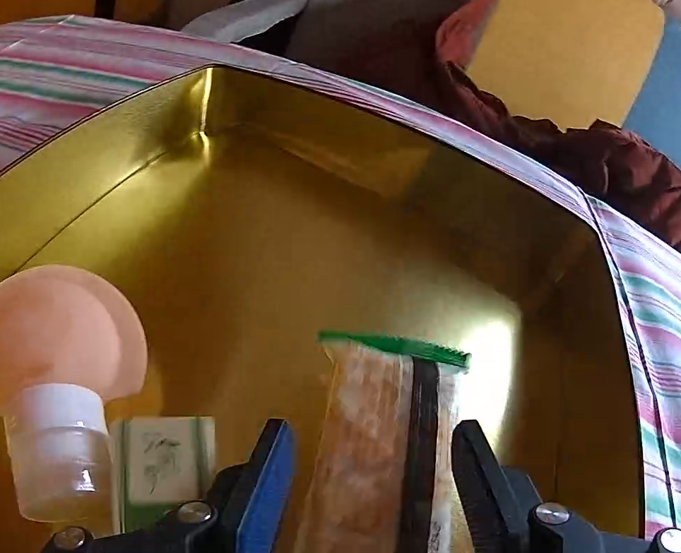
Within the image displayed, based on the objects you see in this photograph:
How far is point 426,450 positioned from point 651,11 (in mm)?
1116

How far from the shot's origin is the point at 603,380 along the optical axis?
167mm

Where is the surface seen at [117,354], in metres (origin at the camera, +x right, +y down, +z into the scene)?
(-0.078, 0.026, 0.135)

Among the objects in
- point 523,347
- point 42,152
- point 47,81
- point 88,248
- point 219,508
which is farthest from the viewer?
point 47,81

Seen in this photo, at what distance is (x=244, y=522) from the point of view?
0.07 metres

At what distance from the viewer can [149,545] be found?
2.46 inches

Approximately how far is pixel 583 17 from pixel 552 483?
968mm

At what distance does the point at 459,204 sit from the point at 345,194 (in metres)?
0.07

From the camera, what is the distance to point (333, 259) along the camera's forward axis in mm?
229

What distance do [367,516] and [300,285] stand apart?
0.12 m

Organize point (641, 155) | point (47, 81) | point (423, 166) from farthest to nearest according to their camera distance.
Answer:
1. point (641, 155)
2. point (47, 81)
3. point (423, 166)

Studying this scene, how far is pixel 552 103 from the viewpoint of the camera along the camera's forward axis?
2.714ft

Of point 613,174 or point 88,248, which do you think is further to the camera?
point 613,174

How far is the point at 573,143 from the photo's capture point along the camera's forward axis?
62.0 cm

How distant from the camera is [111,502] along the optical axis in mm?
94

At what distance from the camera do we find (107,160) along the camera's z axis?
20.8 centimetres

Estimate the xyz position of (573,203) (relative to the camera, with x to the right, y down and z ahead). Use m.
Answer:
(0.232, -0.078, 0.387)

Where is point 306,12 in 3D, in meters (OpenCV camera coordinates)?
(-0.084, -0.585, 0.830)

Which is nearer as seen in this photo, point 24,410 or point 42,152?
point 24,410

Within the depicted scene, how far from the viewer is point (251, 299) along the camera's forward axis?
19.7 cm

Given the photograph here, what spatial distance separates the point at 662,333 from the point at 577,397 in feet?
0.60

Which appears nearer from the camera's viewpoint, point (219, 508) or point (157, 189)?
point (219, 508)

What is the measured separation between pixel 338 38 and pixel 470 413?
88.8 centimetres
